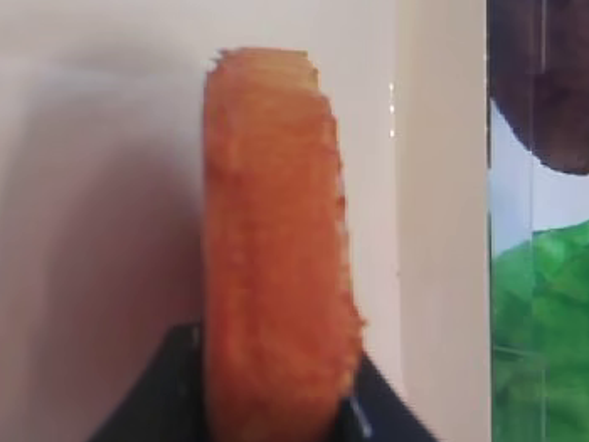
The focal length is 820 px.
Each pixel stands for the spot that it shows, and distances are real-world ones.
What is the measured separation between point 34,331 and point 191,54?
0.201ft

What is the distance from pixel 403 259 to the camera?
0.234 metres

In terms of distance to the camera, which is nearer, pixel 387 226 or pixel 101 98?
pixel 101 98

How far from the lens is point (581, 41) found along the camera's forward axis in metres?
0.224

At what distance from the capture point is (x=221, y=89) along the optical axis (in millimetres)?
100

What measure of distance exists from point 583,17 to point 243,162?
163 mm

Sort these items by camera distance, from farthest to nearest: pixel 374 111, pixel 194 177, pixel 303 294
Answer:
pixel 374 111 → pixel 194 177 → pixel 303 294

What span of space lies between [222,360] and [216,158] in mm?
23

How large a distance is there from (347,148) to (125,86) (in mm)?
73

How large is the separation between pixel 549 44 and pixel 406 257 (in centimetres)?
7.1

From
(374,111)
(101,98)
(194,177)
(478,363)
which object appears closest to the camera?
(101,98)

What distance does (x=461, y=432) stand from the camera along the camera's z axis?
24.5 cm

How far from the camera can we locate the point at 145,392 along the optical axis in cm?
9.6

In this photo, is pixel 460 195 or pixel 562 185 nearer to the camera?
pixel 460 195

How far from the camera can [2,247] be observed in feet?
0.442

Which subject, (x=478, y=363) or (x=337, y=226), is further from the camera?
(x=478, y=363)

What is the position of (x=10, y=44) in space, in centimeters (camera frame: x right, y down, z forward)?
(-4.6, -2.9, 13.1)

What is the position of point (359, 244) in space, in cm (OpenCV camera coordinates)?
(1.7, 0.6, 21.8)

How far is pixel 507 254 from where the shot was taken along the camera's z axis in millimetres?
255

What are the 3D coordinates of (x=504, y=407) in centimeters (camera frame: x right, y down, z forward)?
(6.6, 5.8, 26.9)

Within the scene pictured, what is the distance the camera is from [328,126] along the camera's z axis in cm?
9.5

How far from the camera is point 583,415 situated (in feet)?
0.902

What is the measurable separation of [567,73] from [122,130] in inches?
5.25
